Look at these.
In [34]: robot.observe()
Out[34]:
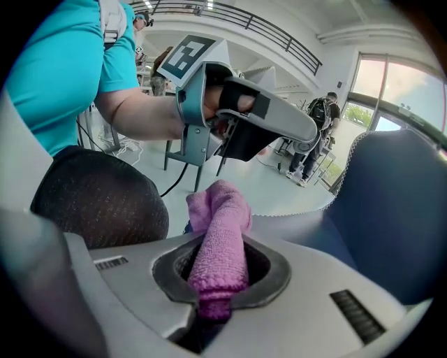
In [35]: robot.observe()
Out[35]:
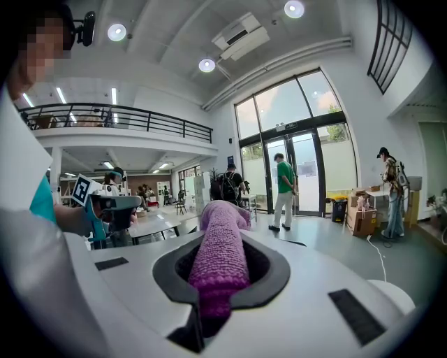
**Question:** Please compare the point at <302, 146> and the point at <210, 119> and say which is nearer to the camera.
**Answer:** the point at <302, 146>

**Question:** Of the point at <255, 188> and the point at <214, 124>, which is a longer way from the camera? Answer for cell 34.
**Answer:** the point at <255, 188>

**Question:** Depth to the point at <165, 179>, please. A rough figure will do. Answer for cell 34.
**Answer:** about 0.74 metres

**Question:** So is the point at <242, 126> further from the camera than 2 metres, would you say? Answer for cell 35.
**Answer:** yep

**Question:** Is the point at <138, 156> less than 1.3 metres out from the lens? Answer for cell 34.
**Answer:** yep

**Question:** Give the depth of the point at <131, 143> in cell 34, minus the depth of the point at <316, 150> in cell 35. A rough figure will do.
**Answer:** -1.38 metres

